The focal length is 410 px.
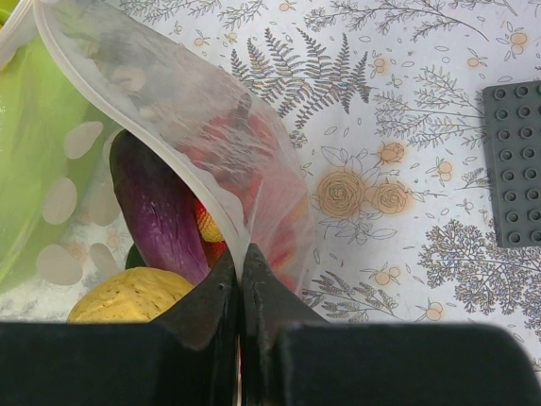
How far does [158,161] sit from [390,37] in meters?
0.247

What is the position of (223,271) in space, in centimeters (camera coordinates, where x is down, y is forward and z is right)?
(1.9, 11.2, -1.3)

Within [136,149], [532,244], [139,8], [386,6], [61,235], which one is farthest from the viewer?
[139,8]

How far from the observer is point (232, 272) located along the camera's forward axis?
112 millimetres

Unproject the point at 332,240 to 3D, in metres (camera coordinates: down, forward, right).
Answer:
(0.032, 0.350, 0.052)

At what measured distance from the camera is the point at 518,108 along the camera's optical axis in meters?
0.326

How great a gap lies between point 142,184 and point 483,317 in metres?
0.278

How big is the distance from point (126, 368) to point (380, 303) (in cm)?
33.1

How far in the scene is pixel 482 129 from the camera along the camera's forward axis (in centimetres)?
35.3

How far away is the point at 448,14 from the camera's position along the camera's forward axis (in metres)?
0.372

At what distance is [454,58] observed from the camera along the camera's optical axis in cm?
36.5

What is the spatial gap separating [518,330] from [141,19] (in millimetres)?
437

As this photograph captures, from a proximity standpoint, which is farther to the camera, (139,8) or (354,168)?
(139,8)

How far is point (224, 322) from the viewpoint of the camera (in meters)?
0.078

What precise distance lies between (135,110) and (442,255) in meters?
0.287

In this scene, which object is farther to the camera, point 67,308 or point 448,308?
point 67,308

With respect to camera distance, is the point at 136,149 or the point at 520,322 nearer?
the point at 136,149

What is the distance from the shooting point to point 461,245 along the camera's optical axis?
339 millimetres

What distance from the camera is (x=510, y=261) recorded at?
33.4cm

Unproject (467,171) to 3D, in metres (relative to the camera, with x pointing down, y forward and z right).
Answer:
(-0.026, 0.348, 0.163)

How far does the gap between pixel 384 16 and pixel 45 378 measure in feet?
1.350

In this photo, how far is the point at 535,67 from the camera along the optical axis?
0.356 metres

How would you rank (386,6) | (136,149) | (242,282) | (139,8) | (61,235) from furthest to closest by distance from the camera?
(139,8) → (386,6) → (61,235) → (136,149) → (242,282)
